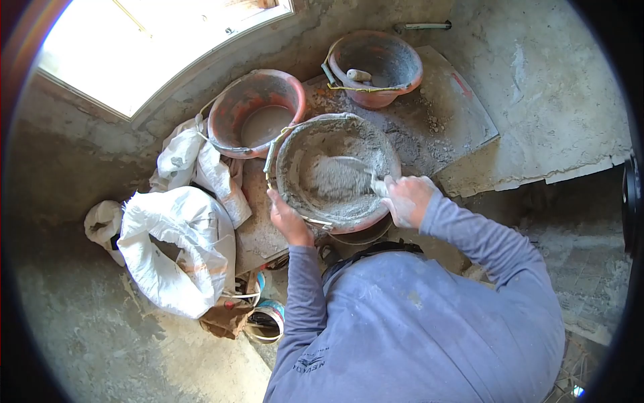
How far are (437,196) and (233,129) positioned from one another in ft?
2.031

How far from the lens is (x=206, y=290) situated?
1.274 ft

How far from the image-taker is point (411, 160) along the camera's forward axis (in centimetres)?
64.4

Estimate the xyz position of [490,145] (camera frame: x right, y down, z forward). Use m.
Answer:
(0.798, -0.282, 0.704)

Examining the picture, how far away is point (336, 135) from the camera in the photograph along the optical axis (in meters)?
0.540

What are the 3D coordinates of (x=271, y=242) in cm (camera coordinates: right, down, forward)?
(-16.4, 12.2, 65.4)

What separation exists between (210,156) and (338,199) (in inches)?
15.73

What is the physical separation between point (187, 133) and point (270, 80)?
30.2 cm

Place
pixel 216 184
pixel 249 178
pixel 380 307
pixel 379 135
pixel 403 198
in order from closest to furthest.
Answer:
pixel 380 307
pixel 403 198
pixel 379 135
pixel 216 184
pixel 249 178

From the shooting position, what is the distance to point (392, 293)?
0.331 metres

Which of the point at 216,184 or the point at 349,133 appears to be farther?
the point at 216,184

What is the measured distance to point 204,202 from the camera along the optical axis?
47.2cm

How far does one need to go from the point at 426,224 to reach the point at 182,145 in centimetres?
66.2

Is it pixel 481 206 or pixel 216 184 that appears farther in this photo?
pixel 481 206

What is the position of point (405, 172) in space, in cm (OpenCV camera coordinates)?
(27.9, -10.9, 64.5)

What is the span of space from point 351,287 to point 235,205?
1.363 feet

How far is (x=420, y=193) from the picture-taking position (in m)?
0.333

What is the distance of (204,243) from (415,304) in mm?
462

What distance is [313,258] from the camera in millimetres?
448

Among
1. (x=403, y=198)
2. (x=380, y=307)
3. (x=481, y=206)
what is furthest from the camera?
(x=481, y=206)

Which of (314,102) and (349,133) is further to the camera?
(314,102)

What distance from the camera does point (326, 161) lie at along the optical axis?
0.521 m

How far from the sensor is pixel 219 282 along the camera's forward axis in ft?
1.477
